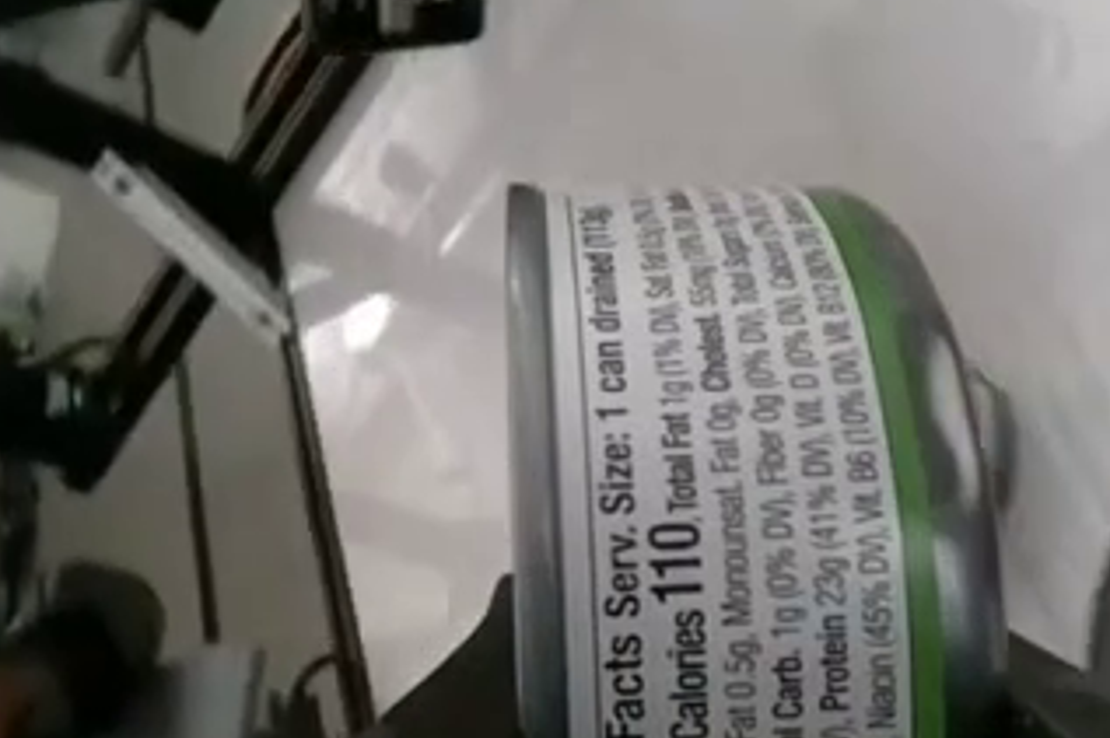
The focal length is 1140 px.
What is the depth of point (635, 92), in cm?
47.9
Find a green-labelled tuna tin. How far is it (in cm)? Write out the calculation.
Location: (761, 613)
Edge pixels: (521, 626), (1000, 612)
Apparent size = sqrt((1000 - 521)**2 + (626 - 612)**2) = 479 px
Real size ~ 3.4 cm
Distance = focal length * real size / apparent size = 1140 * 3.4 / 479 = 8.1 cm
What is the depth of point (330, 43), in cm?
33.9
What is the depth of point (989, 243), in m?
0.332
